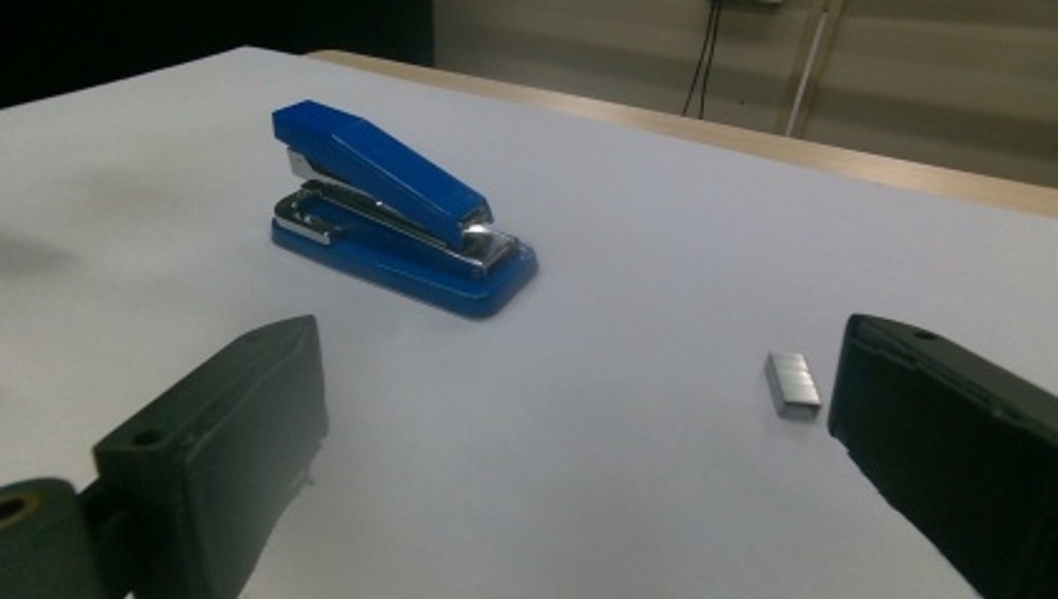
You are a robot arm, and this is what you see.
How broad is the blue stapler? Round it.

6 centimeters.

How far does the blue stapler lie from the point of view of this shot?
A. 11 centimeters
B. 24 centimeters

B

